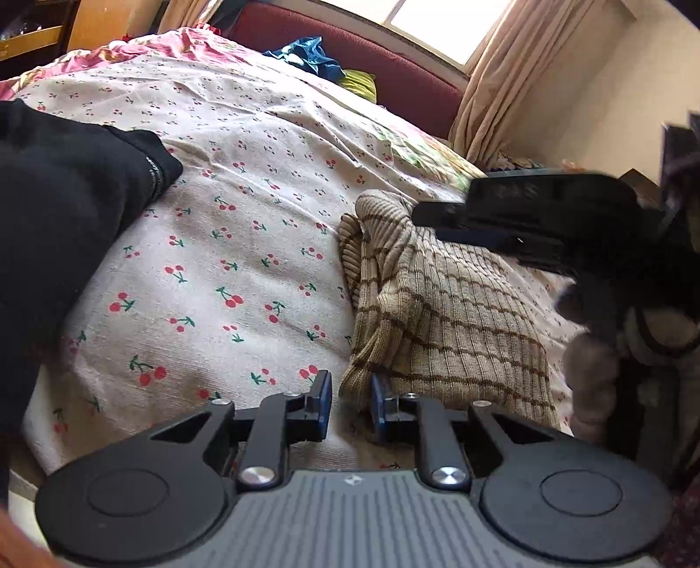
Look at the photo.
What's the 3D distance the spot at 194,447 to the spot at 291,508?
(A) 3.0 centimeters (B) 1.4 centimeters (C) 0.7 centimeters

A

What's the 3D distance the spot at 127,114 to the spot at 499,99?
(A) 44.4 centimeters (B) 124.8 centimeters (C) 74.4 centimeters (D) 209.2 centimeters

D

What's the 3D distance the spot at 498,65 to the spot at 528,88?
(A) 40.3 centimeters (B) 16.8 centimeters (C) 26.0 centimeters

C

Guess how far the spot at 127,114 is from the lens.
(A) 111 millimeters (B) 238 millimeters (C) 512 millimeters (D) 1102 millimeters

B

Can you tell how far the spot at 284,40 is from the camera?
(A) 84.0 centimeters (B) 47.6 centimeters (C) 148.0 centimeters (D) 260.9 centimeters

C

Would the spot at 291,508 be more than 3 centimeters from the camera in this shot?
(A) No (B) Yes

B

